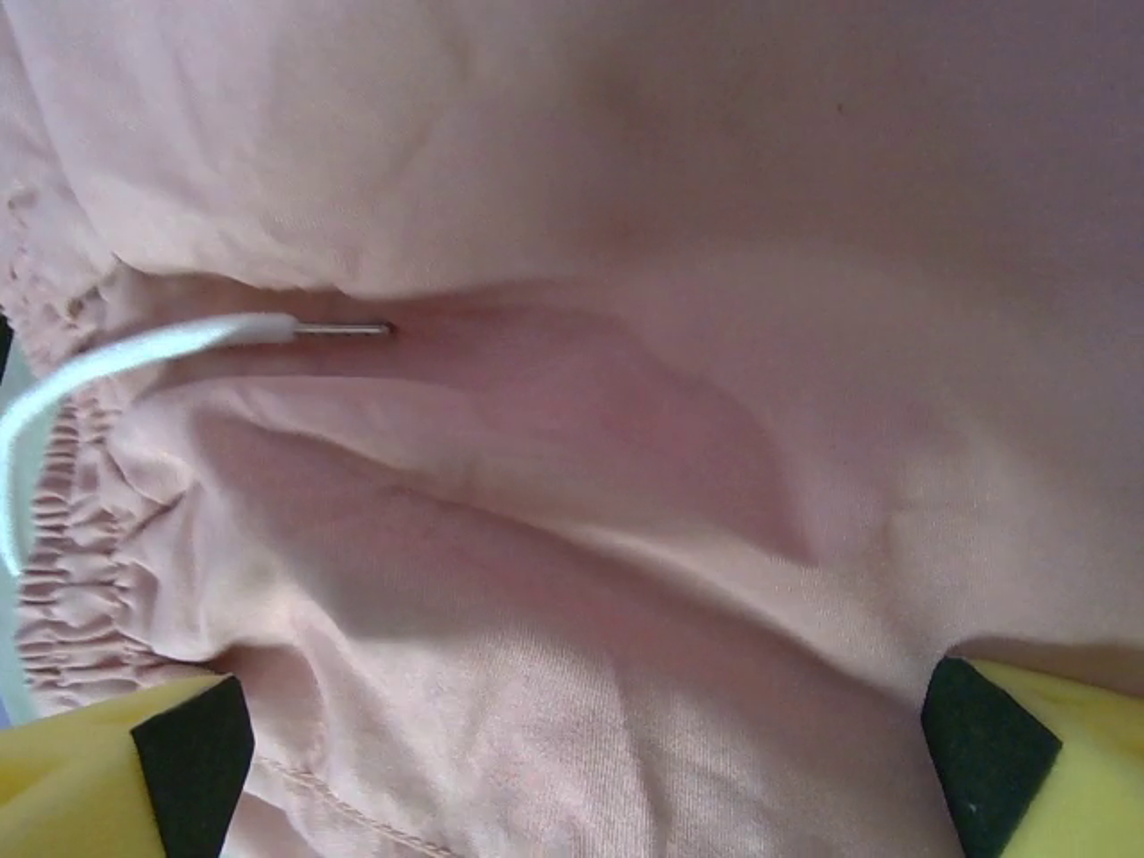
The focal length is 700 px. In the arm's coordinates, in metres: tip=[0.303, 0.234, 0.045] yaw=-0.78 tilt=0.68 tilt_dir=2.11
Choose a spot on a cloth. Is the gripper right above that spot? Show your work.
Cloth: at (748, 415)
Going straight down, the gripper lands at: (599, 694)
Gap right in the picture ≈ 0.008 m
Gap up in the picture ≈ 0.035 m
Picture right, in the arm's axes = (cos(yaw), sin(yaw)) = (cos(-0.78), sin(-0.78)) = (0.711, -0.703)
Picture up, in the arm's axes = (-sin(yaw), cos(yaw)) = (0.703, 0.711)
Move = gap right · picture right + gap up · picture up = 0.008 · (0.711, -0.703) + 0.035 · (0.703, 0.711) = (0.030, 0.019) m
Goal = tip + move = (0.303, 0.234) + (0.030, 0.019) = (0.333, 0.253) m
Distance to move = √(0.030² + 0.019²) = 0.036 m
Lined up (within 0.02 m)? 0.036 ≥ 0.02, so no
